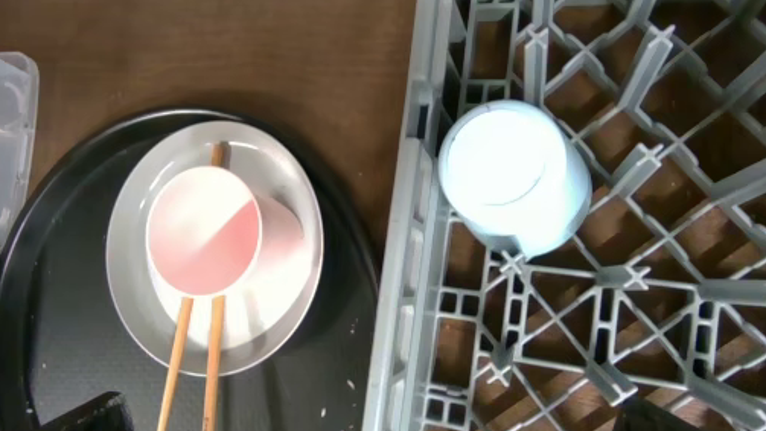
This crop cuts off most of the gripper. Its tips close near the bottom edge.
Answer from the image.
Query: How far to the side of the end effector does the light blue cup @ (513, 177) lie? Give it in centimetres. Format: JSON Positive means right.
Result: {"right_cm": 6.4}
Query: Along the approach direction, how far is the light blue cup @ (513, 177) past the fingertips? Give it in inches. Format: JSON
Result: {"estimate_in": 5.4}
